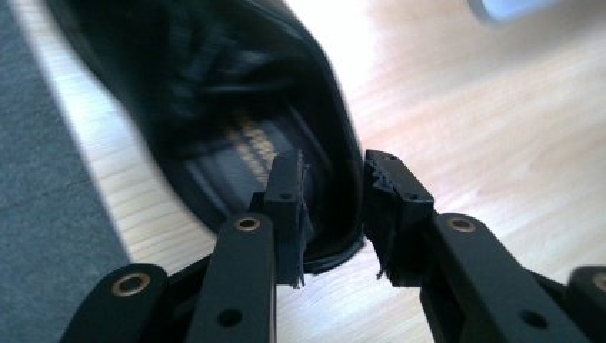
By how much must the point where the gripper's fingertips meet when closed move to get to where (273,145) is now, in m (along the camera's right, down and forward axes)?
(-0.027, -0.017, 0.068)

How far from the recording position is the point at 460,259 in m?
0.062

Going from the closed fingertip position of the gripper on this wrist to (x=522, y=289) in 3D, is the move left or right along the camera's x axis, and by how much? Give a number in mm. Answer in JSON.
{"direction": "right", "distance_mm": 29}

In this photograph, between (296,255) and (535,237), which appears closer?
(296,255)

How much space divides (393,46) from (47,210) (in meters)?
0.851

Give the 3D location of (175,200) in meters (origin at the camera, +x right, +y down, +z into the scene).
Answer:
(-0.084, 0.019, 0.203)

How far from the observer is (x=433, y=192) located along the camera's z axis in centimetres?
25.0

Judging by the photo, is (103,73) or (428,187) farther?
(428,187)

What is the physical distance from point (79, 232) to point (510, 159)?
0.875 meters

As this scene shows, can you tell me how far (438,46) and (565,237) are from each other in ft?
0.714

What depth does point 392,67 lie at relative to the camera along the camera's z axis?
236 millimetres

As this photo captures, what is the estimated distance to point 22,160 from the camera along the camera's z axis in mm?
707

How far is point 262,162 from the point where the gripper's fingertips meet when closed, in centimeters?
7.4

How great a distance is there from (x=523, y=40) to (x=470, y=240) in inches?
10.99

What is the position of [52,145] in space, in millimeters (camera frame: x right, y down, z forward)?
(-585, -62, 717)

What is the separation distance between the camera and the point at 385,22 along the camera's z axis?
23.2 cm

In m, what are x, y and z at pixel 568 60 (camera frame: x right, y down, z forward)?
(0.239, -0.100, 0.277)

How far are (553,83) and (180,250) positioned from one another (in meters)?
0.339

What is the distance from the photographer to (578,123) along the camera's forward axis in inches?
11.20

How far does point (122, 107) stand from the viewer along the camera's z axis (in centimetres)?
19.1

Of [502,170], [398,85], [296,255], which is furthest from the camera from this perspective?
[502,170]

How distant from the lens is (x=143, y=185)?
198mm

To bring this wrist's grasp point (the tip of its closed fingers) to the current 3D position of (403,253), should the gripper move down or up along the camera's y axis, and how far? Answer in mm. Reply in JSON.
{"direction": "down", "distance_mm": 20}

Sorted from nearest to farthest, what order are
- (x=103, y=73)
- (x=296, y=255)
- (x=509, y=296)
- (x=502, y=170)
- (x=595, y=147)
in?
1. (x=509, y=296)
2. (x=296, y=255)
3. (x=103, y=73)
4. (x=502, y=170)
5. (x=595, y=147)

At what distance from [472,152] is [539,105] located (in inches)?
3.23

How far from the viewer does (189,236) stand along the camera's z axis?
8.11 inches

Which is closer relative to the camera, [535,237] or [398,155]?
[398,155]
